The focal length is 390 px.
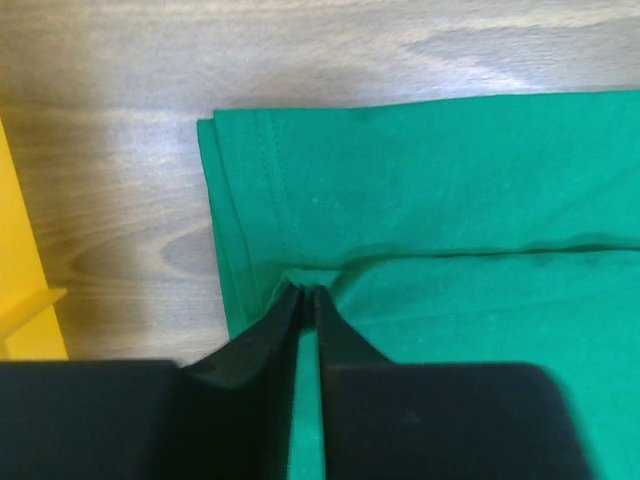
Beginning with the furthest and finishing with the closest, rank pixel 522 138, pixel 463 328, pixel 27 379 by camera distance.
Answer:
pixel 463 328
pixel 522 138
pixel 27 379

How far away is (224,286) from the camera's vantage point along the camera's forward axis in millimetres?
165

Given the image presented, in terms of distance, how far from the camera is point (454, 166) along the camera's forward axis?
16.2 cm

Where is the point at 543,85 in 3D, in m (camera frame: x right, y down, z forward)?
(0.092, -0.067, 0.162)

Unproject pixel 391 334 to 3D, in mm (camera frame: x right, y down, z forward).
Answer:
(32, 41, 181)

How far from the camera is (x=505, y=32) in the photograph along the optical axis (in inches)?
6.09

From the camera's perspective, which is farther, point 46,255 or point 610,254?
point 610,254

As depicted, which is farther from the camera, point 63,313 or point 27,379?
point 63,313

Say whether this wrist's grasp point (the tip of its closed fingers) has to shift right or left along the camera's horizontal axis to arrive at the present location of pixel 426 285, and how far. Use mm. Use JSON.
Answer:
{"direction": "right", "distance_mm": 52}

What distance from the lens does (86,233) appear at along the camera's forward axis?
0.509 ft

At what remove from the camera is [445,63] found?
0.155 metres

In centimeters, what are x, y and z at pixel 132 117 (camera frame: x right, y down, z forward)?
(-7.2, -4.8, 14.6)

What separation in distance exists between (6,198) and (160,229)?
0.051m

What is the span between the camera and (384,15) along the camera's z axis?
0.484ft

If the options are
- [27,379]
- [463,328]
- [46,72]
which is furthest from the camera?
[463,328]

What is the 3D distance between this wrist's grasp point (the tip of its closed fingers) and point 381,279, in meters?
0.037

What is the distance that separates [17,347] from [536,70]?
214 millimetres

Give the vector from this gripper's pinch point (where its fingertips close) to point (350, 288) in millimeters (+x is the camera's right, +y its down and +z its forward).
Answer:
(18, 2, 17)

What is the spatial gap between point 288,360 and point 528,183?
0.131 metres

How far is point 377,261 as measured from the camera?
0.558ft

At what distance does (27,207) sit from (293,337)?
0.120 m

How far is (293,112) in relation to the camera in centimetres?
14.9

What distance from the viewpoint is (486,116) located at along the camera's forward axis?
0.159m

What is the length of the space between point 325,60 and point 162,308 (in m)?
0.122

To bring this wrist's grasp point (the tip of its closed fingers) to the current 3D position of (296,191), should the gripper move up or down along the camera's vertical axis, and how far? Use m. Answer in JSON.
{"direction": "up", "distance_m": 0.038}

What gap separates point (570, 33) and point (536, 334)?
0.134 metres

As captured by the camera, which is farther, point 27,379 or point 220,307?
point 220,307
